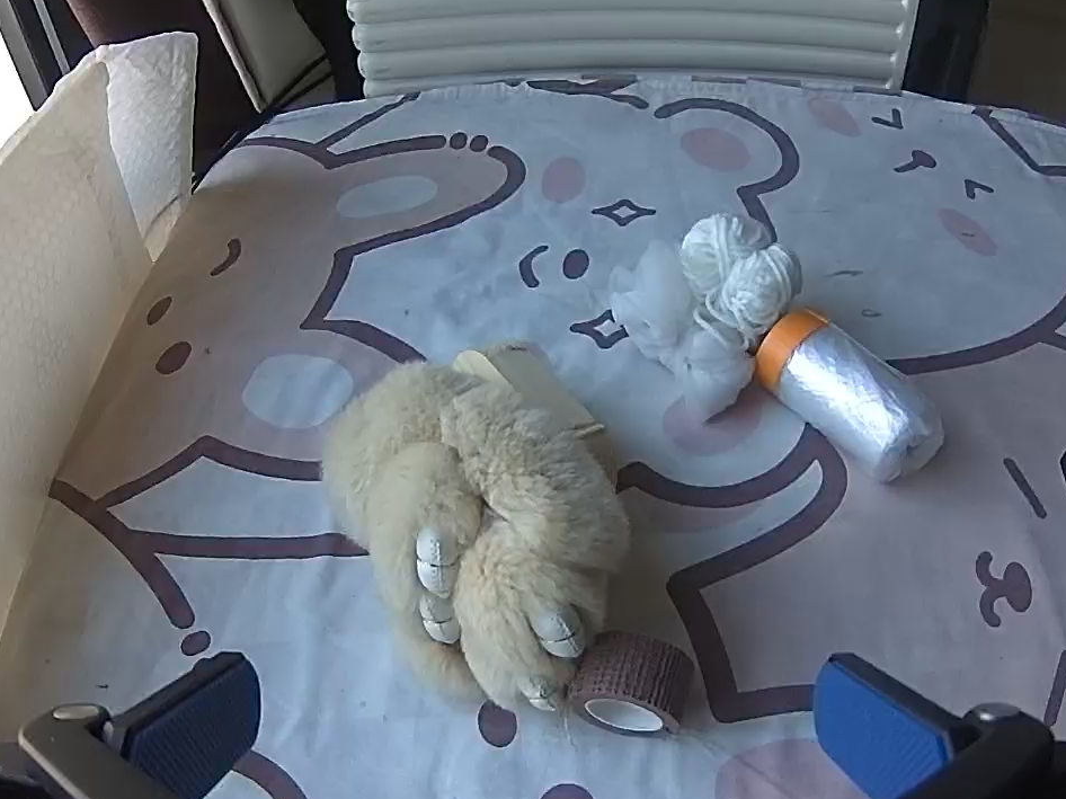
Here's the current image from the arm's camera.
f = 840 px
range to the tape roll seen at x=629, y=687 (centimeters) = 28
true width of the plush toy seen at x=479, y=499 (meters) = 0.09
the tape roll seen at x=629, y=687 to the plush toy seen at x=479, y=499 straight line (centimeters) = 8
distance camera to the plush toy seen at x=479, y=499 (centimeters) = 29
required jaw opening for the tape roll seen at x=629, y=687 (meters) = 0.04
